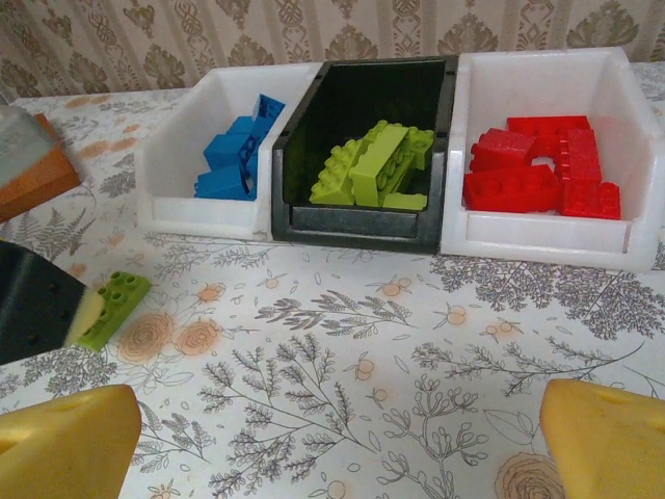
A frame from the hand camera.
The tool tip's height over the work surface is 0.140 meters.
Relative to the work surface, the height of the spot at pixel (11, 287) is 0.103 meters.
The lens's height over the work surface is 0.231 meters.
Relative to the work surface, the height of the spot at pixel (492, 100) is 0.044 meters.
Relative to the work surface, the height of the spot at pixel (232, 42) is 0.050 meters.
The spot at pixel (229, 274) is 0.000 meters above the work surface.
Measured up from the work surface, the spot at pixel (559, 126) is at 0.025 meters.
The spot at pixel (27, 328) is 0.082 meters above the work surface.
